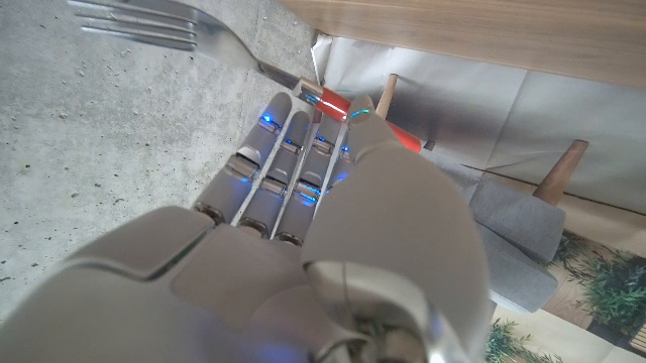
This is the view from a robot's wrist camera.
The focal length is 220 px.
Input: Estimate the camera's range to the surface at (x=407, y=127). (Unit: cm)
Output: The camera is 51.7cm from the surface at (x=407, y=127).
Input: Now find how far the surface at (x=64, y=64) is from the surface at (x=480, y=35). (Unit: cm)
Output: ~56.6cm
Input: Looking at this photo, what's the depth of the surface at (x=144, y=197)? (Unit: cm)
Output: Somewhere near 43.7cm.
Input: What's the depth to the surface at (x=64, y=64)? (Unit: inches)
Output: Somewhere near 11.4in.
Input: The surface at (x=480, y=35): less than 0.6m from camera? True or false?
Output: True.
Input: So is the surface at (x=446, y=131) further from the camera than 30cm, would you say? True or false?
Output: True.
